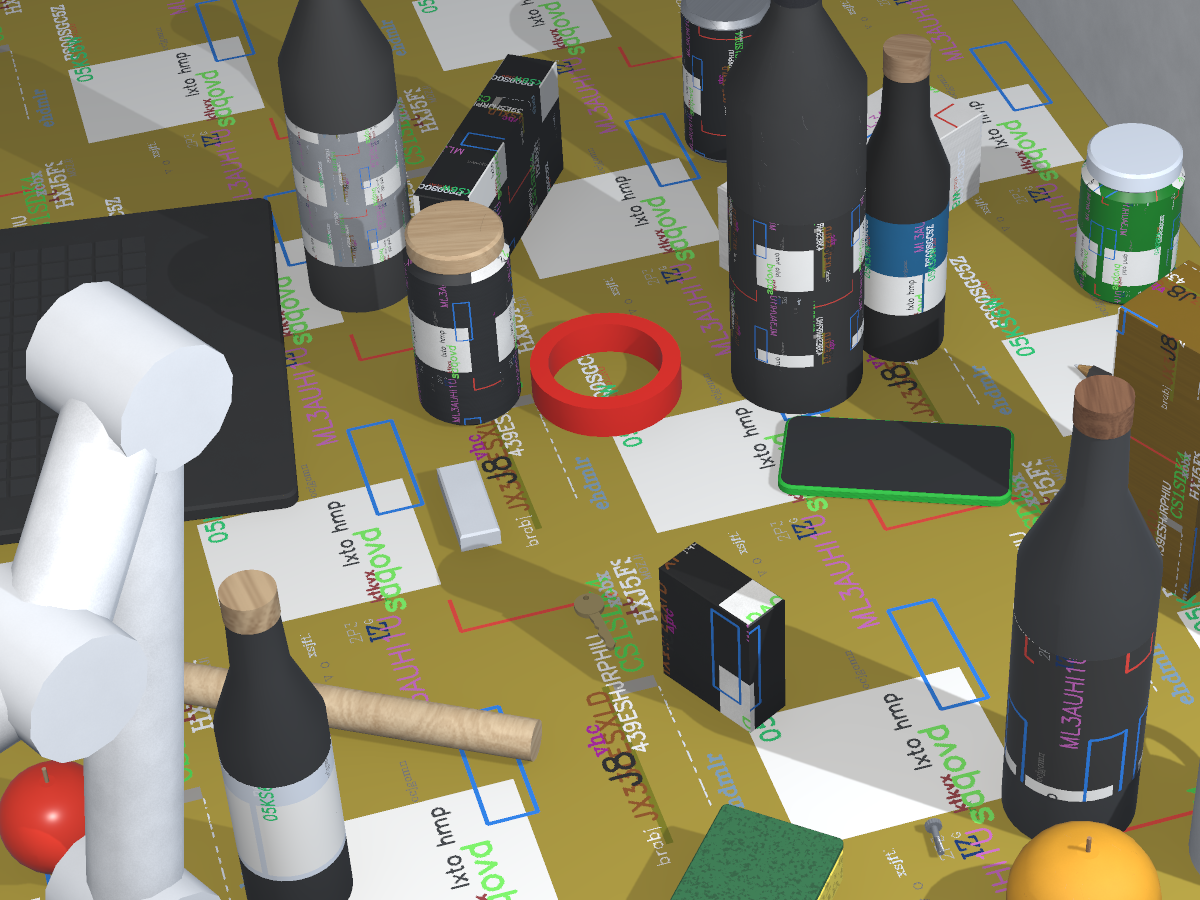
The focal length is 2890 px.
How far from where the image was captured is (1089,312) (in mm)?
1970

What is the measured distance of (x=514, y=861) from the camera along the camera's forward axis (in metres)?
1.63

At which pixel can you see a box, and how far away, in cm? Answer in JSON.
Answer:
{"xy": [503, 147], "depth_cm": 199.0}

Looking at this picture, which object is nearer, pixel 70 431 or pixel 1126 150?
pixel 70 431

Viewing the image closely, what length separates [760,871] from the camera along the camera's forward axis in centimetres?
157.2

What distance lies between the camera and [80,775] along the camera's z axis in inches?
63.68

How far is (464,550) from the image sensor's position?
5.965 ft

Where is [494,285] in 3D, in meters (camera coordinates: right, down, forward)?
(-0.067, -0.105, 1.840)

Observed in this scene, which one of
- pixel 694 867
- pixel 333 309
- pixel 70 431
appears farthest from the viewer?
pixel 333 309

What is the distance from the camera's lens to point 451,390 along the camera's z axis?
1.89 meters

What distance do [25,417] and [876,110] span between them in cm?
62.7

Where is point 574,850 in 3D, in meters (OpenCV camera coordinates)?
(-0.014, 0.226, 1.632)

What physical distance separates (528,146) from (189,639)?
469 mm

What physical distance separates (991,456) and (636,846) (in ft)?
1.27

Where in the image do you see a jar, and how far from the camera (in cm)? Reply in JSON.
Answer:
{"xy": [1128, 211], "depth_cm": 191.5}

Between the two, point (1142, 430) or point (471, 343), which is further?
point (471, 343)

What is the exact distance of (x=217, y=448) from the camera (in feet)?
6.19

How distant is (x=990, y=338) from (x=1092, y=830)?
0.51 m

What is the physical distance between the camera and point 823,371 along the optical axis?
74.17 inches
